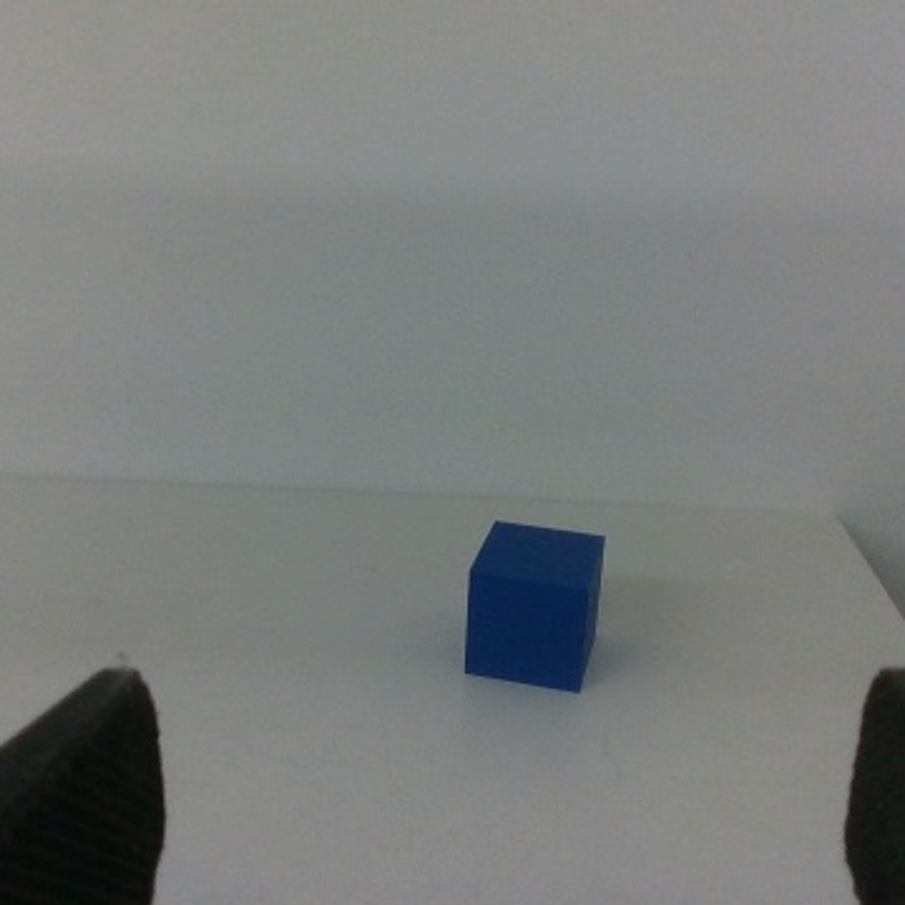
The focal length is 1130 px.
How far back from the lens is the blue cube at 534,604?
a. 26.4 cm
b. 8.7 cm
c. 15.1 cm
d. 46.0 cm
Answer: d
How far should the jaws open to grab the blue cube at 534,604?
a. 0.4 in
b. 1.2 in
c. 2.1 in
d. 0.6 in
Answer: c
